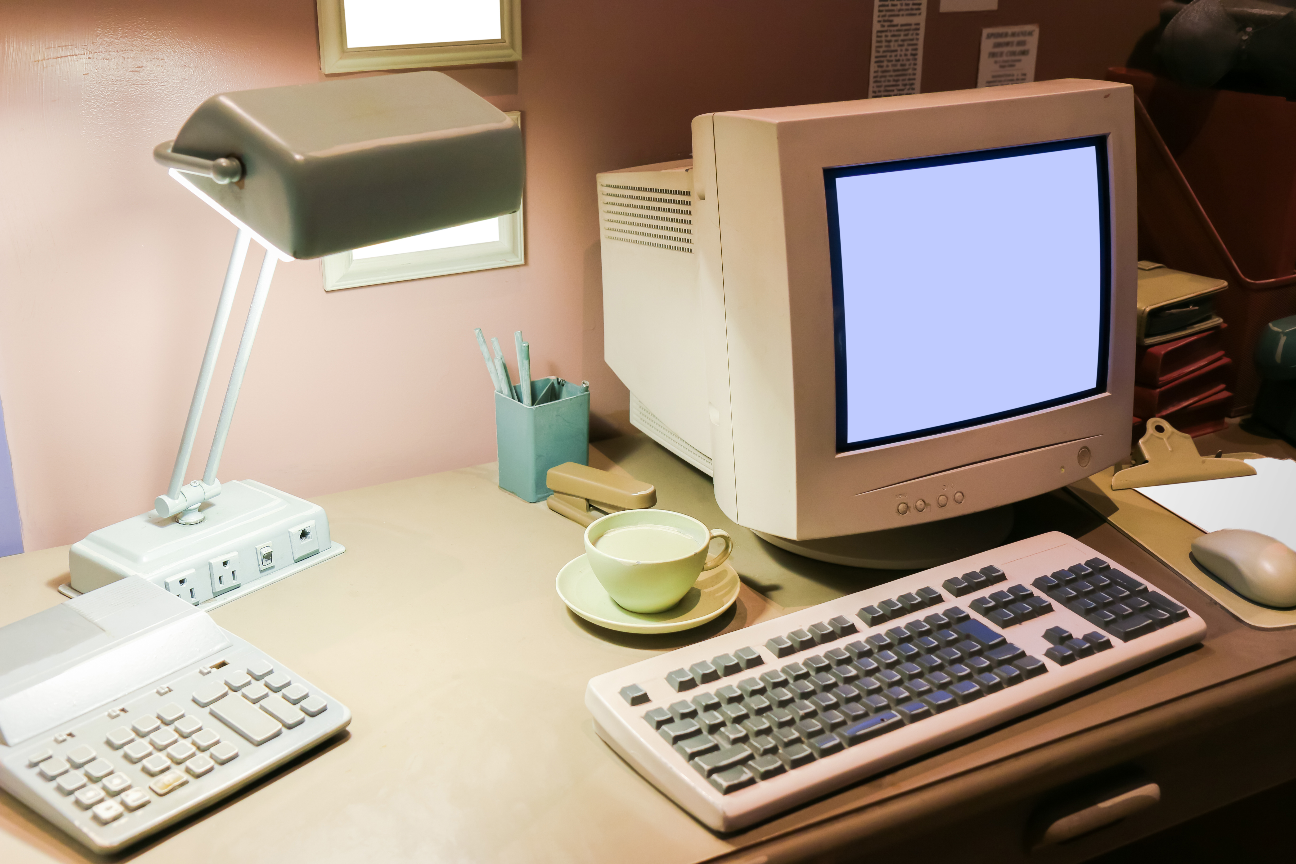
Q: how far apart the desk lamp seen at (290, 215) and the coffee cup seen at (651, 556)
[m] Leave out the unit.
A: 0.40
Q: I need the actual distance from the saucer seen at (657, 622) to the crt monitor seen at (913, 302), not the on-screen one. [m] Leave out the unit.
A: 0.33
Q: Estimate the camera's range to the coffee cup seen at (651, 556). [m] Leave out the unit.
A: 1.24
Q: Using depth, how far is the monitor base stand seen at (909, 542) from the surface at (331, 575)? [m] Leave out the unit.
A: 0.51
Q: how much further is the monitor base stand seen at (909, 542) than the desk lamp seen at (290, 215) from the cam
[m] Leave out the unit.
A: 0.29
Q: I want to know how far the surface at (331, 575) is from the camera. [m] Leave out the unit.
A: 1.30
